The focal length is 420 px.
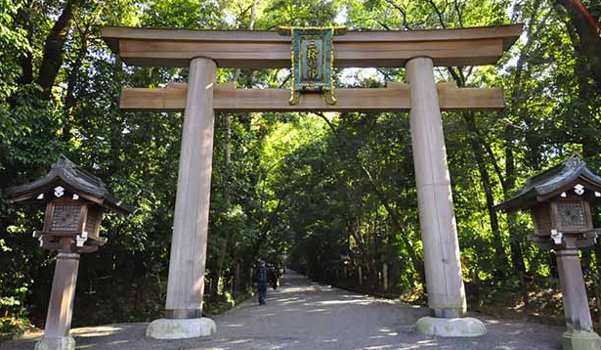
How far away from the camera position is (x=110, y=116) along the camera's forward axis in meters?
10.7

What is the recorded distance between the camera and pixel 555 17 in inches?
403

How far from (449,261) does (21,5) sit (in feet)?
31.1

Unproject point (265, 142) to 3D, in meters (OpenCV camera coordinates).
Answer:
(-1.61, -1.53, 19.38)

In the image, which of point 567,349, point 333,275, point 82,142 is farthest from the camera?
point 333,275

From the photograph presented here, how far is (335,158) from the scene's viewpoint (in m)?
15.7

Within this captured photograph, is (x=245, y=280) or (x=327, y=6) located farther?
(x=245, y=280)

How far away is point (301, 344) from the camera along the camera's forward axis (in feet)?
22.5

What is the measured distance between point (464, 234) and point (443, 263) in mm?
4953

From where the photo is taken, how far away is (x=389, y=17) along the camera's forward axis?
49.4 ft

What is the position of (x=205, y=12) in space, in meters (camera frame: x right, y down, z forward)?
(-2.92, -5.03, 12.83)

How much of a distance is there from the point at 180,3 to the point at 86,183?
768 cm

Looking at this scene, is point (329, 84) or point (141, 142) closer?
point (329, 84)

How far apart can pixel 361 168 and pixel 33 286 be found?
1038 cm

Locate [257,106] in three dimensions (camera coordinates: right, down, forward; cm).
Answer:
(-85, -138, 836)

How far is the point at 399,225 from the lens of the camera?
15298mm

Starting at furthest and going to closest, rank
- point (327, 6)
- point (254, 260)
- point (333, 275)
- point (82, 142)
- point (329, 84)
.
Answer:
point (333, 275) → point (254, 260) → point (327, 6) → point (82, 142) → point (329, 84)

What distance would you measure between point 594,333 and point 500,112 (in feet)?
20.3

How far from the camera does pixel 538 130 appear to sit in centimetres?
927

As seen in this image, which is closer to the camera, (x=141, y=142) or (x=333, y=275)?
(x=141, y=142)

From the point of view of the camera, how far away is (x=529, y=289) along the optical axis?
36.3 ft

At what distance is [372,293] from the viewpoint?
69.6 ft

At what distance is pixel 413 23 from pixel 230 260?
1110 cm
